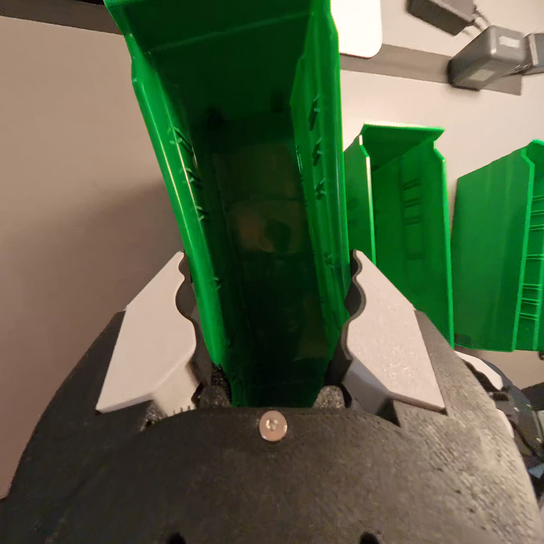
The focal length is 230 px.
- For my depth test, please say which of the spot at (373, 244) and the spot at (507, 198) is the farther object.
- the spot at (507, 198)
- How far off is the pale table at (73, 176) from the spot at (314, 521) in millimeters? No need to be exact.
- approx. 344 mm
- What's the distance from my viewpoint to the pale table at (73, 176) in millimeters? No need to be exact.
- approx. 252 mm
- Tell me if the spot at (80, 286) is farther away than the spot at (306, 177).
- yes
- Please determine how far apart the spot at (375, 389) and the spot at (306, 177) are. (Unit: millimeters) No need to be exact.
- approx. 161 mm
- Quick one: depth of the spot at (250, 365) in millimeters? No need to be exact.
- approx. 198 mm
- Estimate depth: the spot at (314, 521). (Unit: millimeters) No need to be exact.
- approx. 38 mm
